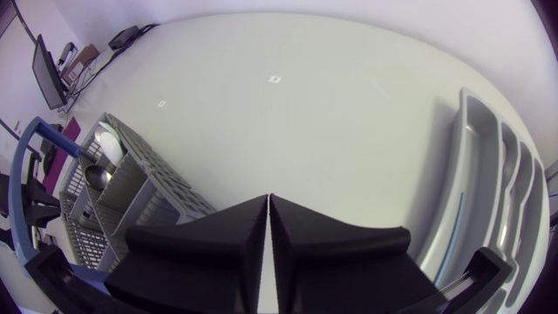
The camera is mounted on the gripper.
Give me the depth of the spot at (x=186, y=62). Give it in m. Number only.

0.417

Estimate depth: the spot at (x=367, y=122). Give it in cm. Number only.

24.9

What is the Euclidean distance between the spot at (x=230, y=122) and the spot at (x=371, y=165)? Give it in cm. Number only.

20.7

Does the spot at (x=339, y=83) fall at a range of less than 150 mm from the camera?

no

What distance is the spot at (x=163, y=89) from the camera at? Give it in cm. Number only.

38.3

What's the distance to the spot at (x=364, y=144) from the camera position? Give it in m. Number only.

0.235

